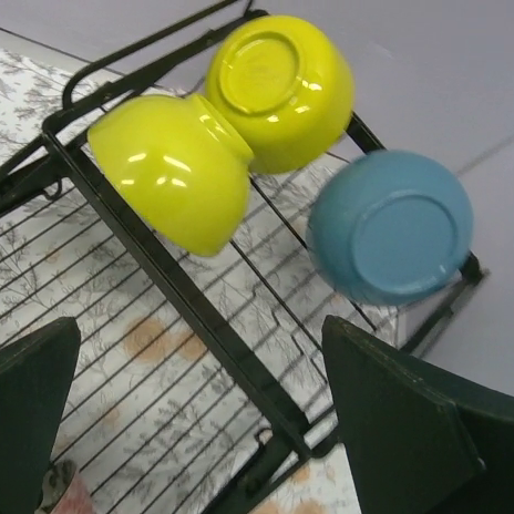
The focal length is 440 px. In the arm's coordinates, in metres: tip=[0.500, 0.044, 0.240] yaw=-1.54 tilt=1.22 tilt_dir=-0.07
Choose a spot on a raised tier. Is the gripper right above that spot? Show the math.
Raised tier: at (182, 288)
Going straight down, the gripper lands at: (128, 381)
Gap right in the image ≈ 0.016 m
Gap up in the image ≈ 0.045 m
Image right, in the arm's axes = (cos(yaw), sin(yaw)) = (cos(-1.54), sin(-1.54)) = (0.031, -1.000)
Image up, in the arm's axes = (-sin(yaw), cos(yaw)) = (1.000, 0.031)
Move = gap right · image right + gap up · image up = 0.016 · (0.031, -1.000) + 0.045 · (1.000, 0.031) = (0.045, -0.015) m
Target = tip + move = (0.500, 0.044) + (0.045, -0.015) = (0.545, 0.029) m
Length of the move = √(0.045² + (-0.015)²) = 0.047 m
Lined up (within 0.02 m)? 0.047 ≥ 0.02, so no
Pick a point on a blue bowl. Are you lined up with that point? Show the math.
Blue bowl: at (391, 227)
Going straight down, the gripper lands at: (128, 381)
Gap right in the image ≈ 0.149 m
Gap up in the image ≈ 0.088 m
Image right, in the arm's axes = (cos(yaw), sin(yaw)) = (cos(-1.54), sin(-1.54)) = (0.031, -1.000)
Image up, in the arm's axes = (-sin(yaw), cos(yaw)) = (1.000, 0.031)
Move = gap right · image right + gap up · image up = 0.149 · (0.031, -1.000) + 0.088 · (1.000, 0.031) = (0.093, -0.146) m
Target = tip + move = (0.500, 0.044) + (0.093, -0.146) = (0.593, -0.102) m
Length of the move = √(0.093² + (-0.146)²) = 0.173 m
Lined up (within 0.02 m)? 0.173 ≥ 0.02, so no
